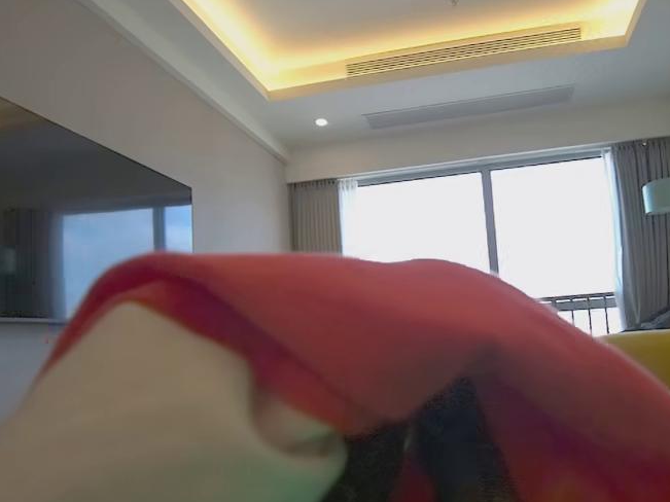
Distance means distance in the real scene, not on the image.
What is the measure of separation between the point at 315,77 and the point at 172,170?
1033mm

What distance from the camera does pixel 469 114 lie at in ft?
11.763

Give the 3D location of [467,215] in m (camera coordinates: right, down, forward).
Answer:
(0.996, -0.262, 3.721)

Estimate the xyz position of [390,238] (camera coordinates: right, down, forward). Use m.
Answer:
(0.432, -0.094, 3.887)

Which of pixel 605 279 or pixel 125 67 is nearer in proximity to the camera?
pixel 125 67

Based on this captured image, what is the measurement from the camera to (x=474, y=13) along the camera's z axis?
2614 mm

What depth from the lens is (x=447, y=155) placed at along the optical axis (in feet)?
11.991

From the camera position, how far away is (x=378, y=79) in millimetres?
3013

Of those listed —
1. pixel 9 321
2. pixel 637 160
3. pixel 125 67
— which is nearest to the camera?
pixel 9 321

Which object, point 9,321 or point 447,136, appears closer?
point 9,321

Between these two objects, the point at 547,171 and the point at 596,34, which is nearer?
the point at 596,34

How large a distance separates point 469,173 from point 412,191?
18.15 inches

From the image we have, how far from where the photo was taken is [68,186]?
196.4 cm

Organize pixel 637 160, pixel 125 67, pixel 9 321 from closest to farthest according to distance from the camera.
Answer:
pixel 9 321 → pixel 125 67 → pixel 637 160

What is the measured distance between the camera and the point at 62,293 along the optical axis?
1910 millimetres

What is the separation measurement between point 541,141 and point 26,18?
9.677 ft

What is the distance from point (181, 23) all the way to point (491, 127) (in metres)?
2.127

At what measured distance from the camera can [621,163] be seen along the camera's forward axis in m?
3.270

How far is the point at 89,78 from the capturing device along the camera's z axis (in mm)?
2226

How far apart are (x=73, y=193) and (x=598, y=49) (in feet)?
8.650

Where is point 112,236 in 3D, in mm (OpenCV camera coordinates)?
(-865, -57, 2151)

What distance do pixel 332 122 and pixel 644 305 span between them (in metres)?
2.487

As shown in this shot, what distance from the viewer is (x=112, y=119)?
92.06 inches
